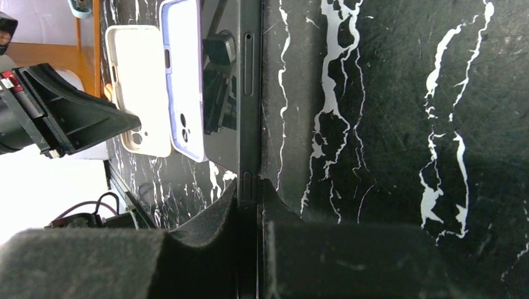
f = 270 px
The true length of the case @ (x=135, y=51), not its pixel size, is 158 millimetres.
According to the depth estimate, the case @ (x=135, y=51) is 312 millimetres from the camera.
